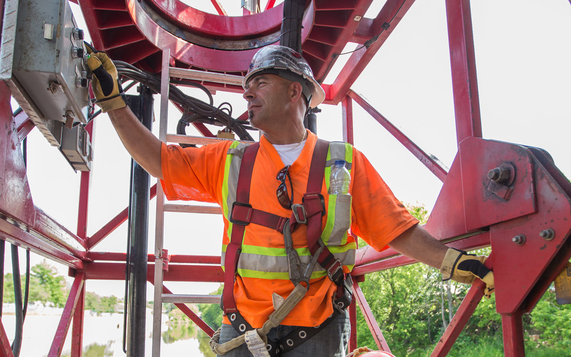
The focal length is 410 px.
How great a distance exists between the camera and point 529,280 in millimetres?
1605

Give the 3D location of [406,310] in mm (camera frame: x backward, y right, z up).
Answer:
(-37750, 11099, -12058)

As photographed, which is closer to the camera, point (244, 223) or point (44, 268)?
point (244, 223)

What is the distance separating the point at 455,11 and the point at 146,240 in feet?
12.1

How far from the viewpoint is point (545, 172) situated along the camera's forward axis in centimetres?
157

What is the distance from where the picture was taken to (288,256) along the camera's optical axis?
1976mm

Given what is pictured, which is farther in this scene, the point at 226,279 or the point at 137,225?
the point at 137,225

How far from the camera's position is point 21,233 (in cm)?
246

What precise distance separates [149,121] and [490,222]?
401 cm

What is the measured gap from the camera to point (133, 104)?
4.78 metres

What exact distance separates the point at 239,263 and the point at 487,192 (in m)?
1.22

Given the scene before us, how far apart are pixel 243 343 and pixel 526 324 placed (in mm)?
33839

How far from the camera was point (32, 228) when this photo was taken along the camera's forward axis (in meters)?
2.57

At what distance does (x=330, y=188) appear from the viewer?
2162mm

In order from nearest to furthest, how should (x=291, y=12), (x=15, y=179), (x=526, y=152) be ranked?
(x=526, y=152), (x=15, y=179), (x=291, y=12)

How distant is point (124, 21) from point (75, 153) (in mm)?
2649

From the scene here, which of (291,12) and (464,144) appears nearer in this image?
(464,144)

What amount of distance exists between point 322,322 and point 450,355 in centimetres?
3809

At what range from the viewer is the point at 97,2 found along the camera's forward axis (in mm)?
4191

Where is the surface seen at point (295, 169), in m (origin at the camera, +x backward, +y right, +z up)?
(-2.27, 0.06, 0.05)

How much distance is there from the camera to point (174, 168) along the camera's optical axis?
2316mm

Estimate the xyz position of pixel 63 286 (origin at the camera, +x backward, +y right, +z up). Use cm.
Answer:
(-3753, -2023, -986)

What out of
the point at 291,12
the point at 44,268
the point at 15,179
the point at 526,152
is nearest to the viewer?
the point at 526,152
